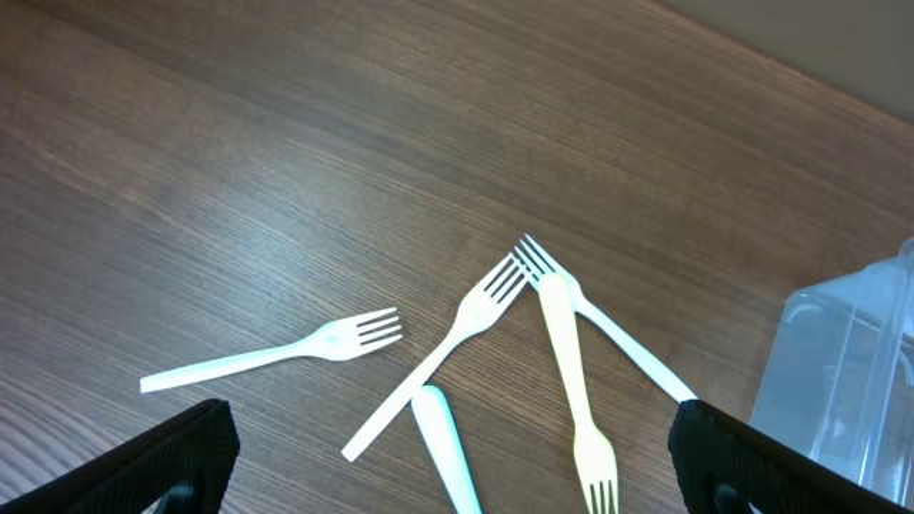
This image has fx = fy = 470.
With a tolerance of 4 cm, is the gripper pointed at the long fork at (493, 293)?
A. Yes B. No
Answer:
B.
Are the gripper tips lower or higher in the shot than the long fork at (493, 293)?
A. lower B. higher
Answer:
A.
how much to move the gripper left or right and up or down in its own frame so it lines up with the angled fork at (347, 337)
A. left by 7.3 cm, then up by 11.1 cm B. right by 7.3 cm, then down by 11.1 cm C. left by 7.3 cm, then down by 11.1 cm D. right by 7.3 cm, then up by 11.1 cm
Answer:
C.
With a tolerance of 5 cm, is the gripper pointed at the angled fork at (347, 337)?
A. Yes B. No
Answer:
B.
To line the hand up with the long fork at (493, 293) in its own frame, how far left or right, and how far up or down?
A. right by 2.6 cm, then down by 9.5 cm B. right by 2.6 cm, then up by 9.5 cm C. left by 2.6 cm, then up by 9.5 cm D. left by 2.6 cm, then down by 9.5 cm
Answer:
A.
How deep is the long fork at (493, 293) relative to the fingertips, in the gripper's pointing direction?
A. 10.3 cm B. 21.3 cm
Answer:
B.
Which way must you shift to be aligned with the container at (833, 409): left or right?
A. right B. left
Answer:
A.
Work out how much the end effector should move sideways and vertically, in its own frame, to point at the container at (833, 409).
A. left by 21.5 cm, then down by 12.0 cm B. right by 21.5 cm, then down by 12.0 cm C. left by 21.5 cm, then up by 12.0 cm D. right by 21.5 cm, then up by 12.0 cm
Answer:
B.
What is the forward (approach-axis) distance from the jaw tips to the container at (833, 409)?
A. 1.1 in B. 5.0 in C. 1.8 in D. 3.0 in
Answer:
B.
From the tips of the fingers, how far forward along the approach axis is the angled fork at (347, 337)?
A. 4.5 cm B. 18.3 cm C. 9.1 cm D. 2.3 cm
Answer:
B.
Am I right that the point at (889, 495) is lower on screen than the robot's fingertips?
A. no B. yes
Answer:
B.
